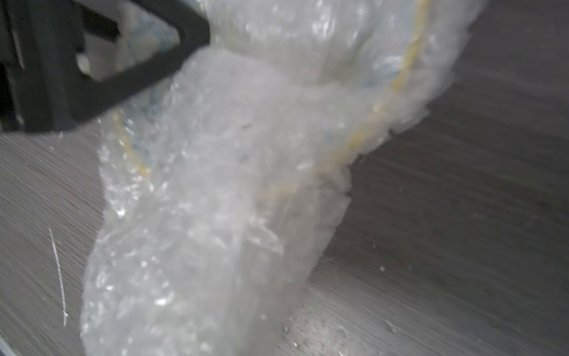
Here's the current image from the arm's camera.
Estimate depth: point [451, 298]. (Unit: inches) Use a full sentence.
Relative to the camera, point [451, 298] sits at a depth of 6 inches.
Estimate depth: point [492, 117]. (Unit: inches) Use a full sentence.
Relative to the camera, point [492, 117] sits at a depth of 6 inches.
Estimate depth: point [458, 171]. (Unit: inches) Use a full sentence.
Relative to the camera, point [458, 171] sits at a depth of 6 inches.
